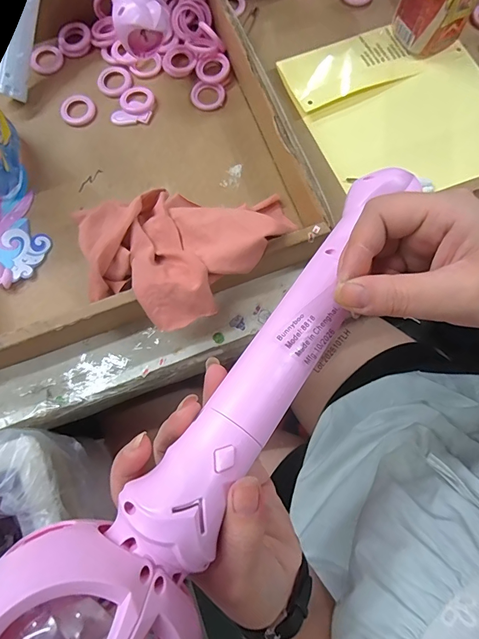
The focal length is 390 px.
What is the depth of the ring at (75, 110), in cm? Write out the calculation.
Edge pixels: (60, 111), (96, 111)
Physical size ≈ 4.1 cm
Size in the image = 96 − 60 = 36 px
Distance = focal length × physical size / size in the image = 390 × 4.1 / 36 = 44.4 cm
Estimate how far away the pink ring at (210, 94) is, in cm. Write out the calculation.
Edge pixels: (189, 96), (226, 96)
Physical size ≈ 4.0 cm
Size in the image = 226 − 189 = 37 px
Distance = focal length × physical size / size in the image = 390 × 4.0 / 37 = 42.2 cm
